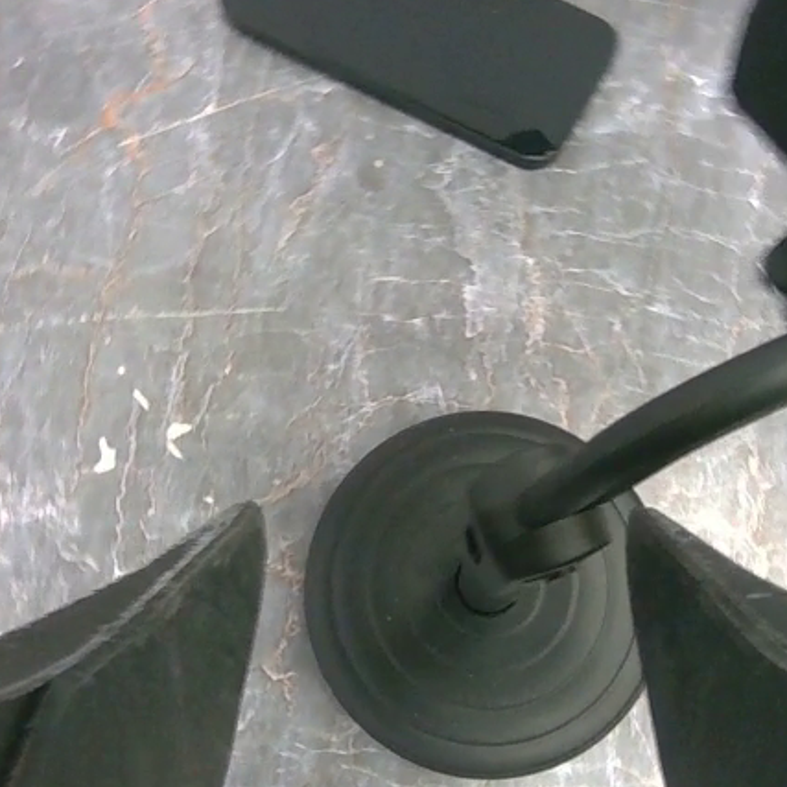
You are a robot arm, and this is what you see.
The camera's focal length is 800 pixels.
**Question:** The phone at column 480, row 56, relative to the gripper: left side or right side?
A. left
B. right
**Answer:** B

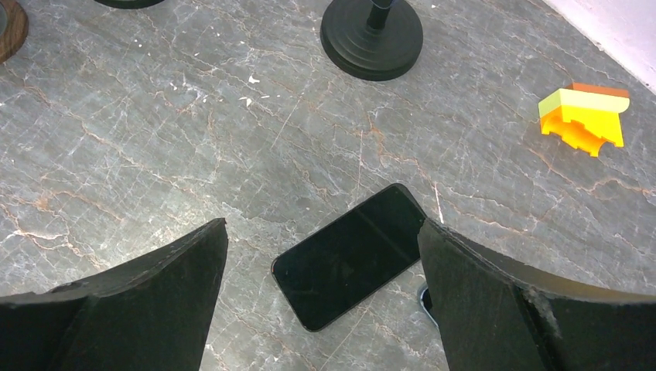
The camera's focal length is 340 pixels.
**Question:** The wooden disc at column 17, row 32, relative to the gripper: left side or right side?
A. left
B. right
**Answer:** A

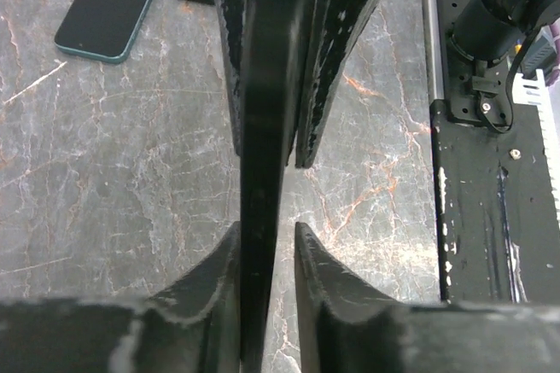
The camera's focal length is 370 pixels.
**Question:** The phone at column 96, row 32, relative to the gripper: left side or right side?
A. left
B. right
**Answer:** A

